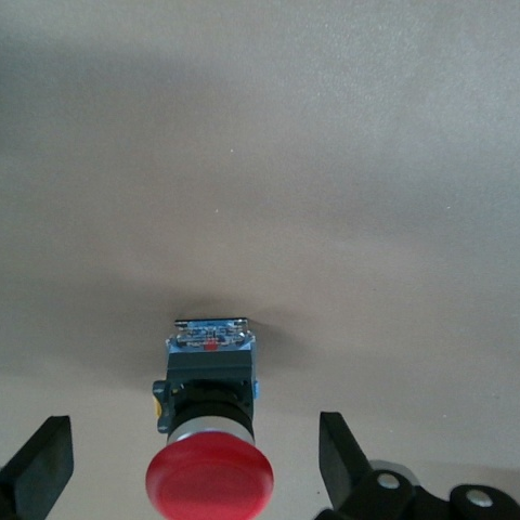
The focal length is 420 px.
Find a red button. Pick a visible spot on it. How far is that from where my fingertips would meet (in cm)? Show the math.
Where the fingertips would meet: at (198, 423), depth ≈ 16.4 cm
Red button: at (209, 475), depth ≈ 12.2 cm
Forward = object depth - fingertip depth = 12.2 - 16.4 = -4.2 cm
Right of the fingertips ≈ 0.6 cm
Down from the fingertips ≈ -0.1 cm
Distance = sqrt(forward^2 + right^2 + down^2) = sqrt((-4.2)^2 + 0.6^2 + (-0.1)^2) = 4.2 cm
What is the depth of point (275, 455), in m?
0.23
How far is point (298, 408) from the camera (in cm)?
21.1
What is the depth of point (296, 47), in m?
0.14
